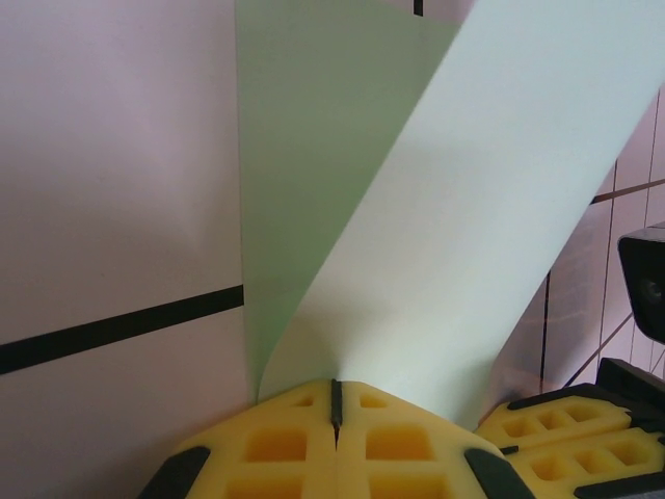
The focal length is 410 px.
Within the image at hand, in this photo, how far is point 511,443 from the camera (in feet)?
0.455

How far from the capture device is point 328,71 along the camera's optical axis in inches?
3.36

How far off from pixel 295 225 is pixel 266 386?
33 millimetres

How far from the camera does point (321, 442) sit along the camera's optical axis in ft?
0.213

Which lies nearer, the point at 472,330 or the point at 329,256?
the point at 329,256

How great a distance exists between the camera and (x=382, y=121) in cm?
9.8

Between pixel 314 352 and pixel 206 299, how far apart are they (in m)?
0.029

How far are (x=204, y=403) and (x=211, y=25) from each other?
6.6cm

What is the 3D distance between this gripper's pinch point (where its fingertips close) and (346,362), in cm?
0.9

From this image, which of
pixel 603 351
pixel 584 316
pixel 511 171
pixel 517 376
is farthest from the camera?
pixel 603 351

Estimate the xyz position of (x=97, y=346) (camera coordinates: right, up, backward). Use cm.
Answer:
(-3.5, -1.4, -6.1)

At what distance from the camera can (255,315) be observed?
80 millimetres

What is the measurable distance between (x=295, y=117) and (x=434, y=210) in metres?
0.046

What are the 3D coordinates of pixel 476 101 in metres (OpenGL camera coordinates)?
(0.040, 0.041, -0.112)

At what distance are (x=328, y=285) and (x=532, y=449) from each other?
0.098 m

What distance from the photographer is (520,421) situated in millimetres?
151

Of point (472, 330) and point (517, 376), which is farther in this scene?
point (517, 376)

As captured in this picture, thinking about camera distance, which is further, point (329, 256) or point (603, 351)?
point (603, 351)

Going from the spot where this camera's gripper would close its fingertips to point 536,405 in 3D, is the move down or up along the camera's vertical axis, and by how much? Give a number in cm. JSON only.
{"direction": "down", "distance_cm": 2.5}

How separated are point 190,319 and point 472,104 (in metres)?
0.091

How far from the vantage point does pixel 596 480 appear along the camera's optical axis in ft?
0.380

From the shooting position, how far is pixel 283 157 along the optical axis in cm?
8.0

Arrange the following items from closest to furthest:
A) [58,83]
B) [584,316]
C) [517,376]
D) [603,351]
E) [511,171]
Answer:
[58,83] → [511,171] → [517,376] → [584,316] → [603,351]

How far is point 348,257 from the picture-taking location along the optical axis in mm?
93

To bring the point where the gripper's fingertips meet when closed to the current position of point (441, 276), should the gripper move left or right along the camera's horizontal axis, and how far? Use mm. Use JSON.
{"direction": "right", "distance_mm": 30}

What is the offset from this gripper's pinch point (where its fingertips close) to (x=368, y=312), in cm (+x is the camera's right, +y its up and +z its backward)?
(0.8, 2.0, -0.6)

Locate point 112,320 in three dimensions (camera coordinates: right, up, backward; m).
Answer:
(-0.033, -0.011, -0.063)
